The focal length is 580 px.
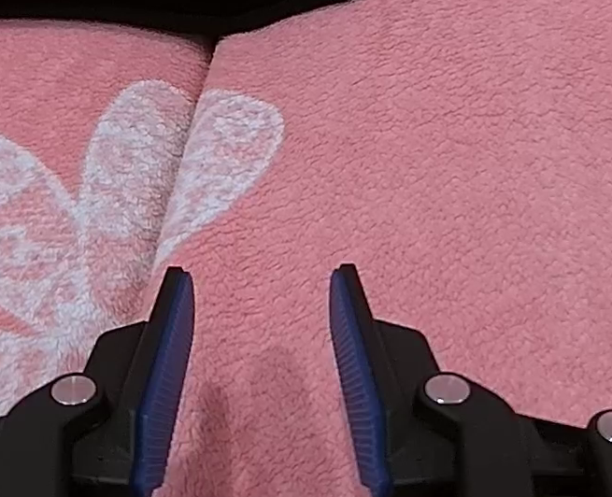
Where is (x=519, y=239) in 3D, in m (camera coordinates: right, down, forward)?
(0.062, -0.001, 0.161)

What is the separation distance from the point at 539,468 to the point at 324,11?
0.712ft

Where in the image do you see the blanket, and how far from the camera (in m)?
[195, 133], 0.205 m

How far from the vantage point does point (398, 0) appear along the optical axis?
0.24m

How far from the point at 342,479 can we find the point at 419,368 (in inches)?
1.71

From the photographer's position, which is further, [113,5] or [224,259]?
[113,5]

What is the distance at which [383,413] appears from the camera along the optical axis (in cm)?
8.6

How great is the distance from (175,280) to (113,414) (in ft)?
0.13

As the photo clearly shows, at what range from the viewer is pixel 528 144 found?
0.18 metres

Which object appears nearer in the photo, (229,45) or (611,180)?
(611,180)

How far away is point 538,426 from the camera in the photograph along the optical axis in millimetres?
86

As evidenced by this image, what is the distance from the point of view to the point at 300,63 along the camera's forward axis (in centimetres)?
22.4

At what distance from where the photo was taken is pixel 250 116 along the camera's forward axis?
8.15 inches

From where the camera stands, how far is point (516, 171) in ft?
0.58

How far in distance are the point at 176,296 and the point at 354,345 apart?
3.6 centimetres

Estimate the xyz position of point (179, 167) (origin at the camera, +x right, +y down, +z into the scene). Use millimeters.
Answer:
(-43, -27, 194)

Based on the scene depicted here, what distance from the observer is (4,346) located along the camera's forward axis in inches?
5.88

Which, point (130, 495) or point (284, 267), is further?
point (284, 267)
